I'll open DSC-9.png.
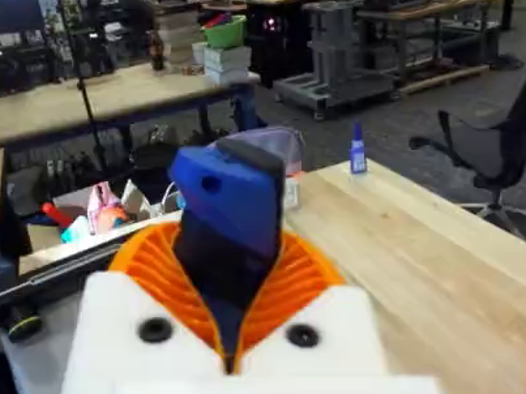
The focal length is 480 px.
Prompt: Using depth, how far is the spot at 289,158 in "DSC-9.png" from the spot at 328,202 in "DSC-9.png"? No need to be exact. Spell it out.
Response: one hundred nineteen millimetres

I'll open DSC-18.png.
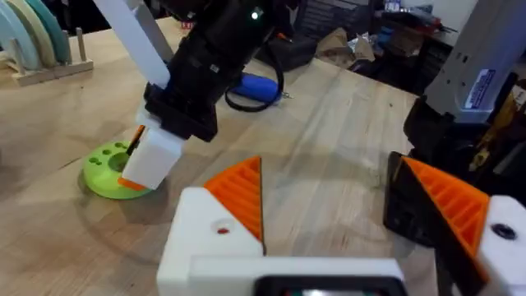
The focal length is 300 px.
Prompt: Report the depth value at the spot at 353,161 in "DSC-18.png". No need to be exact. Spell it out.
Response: five hundred fourteen millimetres

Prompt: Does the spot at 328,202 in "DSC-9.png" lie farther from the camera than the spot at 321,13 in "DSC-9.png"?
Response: nope

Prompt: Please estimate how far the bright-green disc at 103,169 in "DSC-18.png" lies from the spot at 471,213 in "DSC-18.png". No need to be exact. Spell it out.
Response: three hundred forty-four millimetres

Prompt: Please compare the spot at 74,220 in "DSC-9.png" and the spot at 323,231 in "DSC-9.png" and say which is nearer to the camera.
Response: the spot at 323,231 in "DSC-9.png"

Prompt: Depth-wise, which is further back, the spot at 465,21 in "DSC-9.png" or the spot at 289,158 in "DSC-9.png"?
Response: the spot at 465,21 in "DSC-9.png"

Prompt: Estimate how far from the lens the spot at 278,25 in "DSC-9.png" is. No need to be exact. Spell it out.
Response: four thousand six hundred fifty-five millimetres

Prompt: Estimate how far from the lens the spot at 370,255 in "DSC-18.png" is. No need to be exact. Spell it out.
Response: three hundred fifty-nine millimetres

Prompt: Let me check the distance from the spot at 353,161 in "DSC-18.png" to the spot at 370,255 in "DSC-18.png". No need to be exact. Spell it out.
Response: one hundred ninety millimetres

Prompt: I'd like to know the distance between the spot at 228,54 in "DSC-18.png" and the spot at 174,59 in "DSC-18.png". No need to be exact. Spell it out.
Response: forty-eight millimetres

